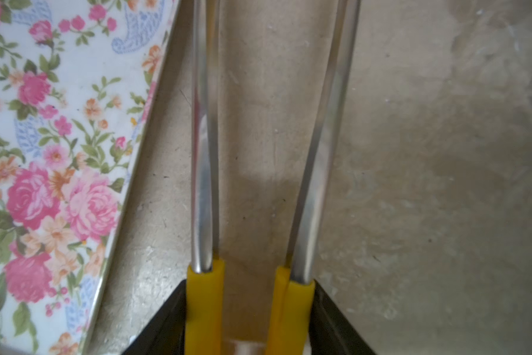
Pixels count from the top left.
The floral tray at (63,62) is located 14.8 centimeters from the end effector's fingertips.
